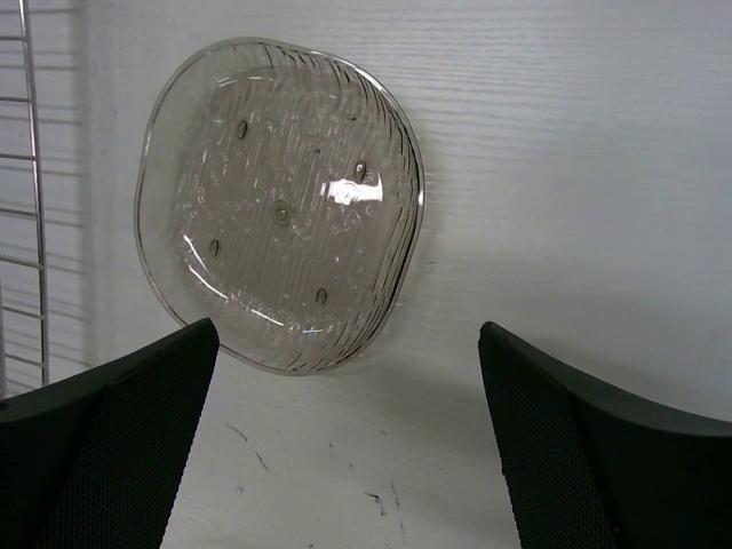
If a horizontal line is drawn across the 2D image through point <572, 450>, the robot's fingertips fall above it.
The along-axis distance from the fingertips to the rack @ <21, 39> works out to 19cm.
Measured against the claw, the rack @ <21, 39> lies left.
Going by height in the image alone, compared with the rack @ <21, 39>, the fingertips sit lower.
